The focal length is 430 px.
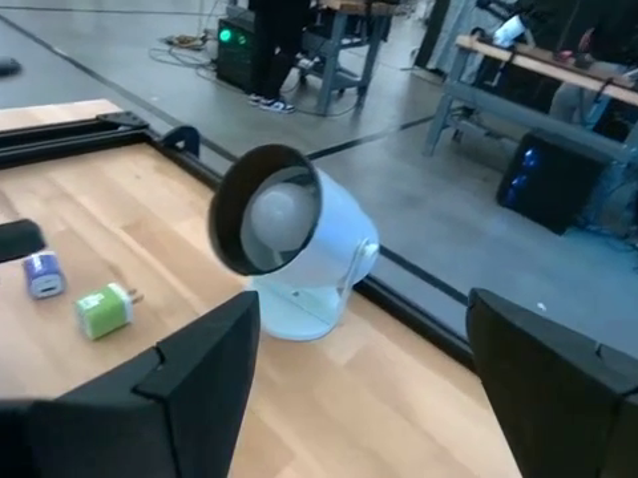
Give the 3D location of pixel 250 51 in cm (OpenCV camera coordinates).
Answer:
(-54.1, -149.2, 341.5)

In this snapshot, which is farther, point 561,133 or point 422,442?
point 561,133

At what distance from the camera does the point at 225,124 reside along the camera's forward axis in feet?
9.798

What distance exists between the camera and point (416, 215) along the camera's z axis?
247.5 centimetres

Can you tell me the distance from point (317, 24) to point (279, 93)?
60.2 cm

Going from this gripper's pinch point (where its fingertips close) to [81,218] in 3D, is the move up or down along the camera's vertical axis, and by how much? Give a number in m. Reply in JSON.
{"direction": "up", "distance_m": 0.043}

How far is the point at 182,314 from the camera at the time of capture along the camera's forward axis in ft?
1.417

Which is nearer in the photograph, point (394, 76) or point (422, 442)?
point (422, 442)

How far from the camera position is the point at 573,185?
2.496 m

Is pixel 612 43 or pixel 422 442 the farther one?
pixel 612 43

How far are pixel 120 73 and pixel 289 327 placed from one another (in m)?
3.589

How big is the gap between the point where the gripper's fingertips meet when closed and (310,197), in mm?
260

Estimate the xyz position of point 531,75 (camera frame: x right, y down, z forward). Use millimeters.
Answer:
(1381, -1069, 2760)

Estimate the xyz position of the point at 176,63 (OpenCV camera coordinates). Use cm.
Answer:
(-126.4, -156.2, 382.8)

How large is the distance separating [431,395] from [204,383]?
38.1 centimetres

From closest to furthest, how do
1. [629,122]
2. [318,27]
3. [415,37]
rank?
[629,122] < [318,27] < [415,37]

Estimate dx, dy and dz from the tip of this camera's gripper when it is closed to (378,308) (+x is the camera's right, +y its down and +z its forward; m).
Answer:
(0.055, 0.061, 0.381)

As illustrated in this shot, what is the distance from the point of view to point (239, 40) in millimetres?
3437

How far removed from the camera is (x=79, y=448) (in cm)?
4.1

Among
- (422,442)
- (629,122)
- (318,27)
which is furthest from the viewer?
(318,27)

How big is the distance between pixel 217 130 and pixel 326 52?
1.117 meters

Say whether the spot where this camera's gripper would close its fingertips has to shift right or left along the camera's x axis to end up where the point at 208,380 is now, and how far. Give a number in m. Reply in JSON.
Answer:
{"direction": "left", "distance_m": 0.031}

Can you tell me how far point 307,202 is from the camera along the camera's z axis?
0.360 m

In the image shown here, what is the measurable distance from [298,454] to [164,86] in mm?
3486

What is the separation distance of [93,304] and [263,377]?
16.1 centimetres

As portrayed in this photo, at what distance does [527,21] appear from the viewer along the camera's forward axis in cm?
276.3

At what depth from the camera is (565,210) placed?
2.566 metres
